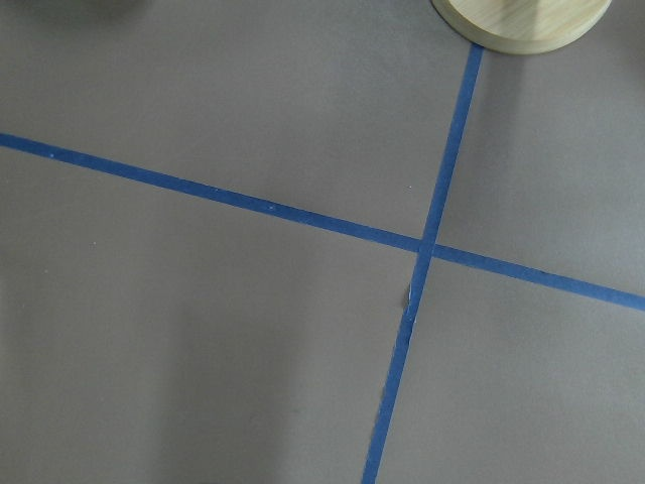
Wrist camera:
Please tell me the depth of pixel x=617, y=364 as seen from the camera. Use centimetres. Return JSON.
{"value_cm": 34}
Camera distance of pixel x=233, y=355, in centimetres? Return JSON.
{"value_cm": 34}
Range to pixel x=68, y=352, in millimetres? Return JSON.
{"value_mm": 341}
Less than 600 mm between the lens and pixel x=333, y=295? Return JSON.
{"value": true}
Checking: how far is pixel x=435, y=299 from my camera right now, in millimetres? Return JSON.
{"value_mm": 343}
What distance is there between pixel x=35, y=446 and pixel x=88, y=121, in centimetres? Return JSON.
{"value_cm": 24}
